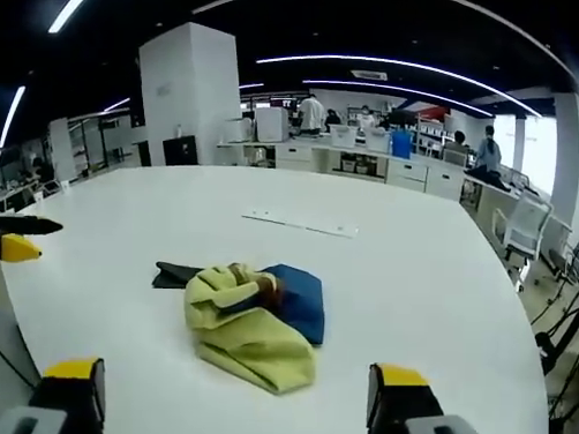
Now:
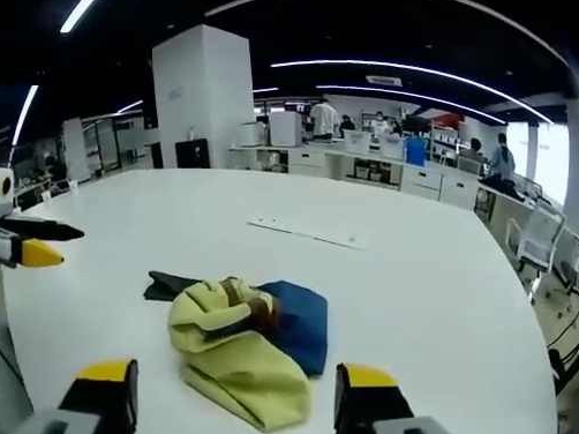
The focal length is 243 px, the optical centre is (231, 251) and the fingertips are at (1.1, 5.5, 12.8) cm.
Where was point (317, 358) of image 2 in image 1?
[317, 330]
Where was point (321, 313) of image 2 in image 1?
[317, 292]
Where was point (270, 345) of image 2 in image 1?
[276, 319]
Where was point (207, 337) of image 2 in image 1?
[219, 315]
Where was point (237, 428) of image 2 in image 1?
[251, 393]
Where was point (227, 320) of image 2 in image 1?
[239, 297]
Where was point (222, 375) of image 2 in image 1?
[234, 348]
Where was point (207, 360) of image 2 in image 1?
[220, 335]
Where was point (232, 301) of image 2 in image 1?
[239, 282]
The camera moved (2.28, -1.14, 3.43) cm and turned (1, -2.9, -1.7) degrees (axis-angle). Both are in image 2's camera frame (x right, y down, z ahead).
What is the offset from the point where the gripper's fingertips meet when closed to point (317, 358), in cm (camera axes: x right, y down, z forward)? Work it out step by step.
Same point in image 1: (317, 330)
Lens distortion: too large to triangulate
Depth by eye ~ 23.0 cm
Right of the camera ~ 9.2 cm
Down from the camera ~ 11.4 cm
Offset = (right, down, depth) - fingertips = (9.2, 11.4, 23.0) - (1.1, 5.5, 12.8) = (8.1, 5.9, 10.2) cm
Between the fingers? no
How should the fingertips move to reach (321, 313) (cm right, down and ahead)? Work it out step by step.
Same point in image 1: (317, 292)
Lens distortion: too large to triangulate
Depth by eye ~ 27.2 cm
Right of the camera ~ 10.8 cm
Down from the camera ~ 7.5 cm
Offset = (right, down, depth) - fingertips = (10.8, 7.5, 27.2) - (1.1, 5.5, 12.8) = (9.7, 2.0, 14.4) cm
Between the fingers? no
